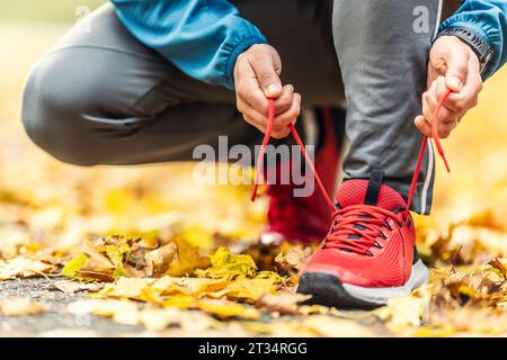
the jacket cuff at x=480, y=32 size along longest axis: 0.3 feet
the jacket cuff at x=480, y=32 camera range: 5.3 feet
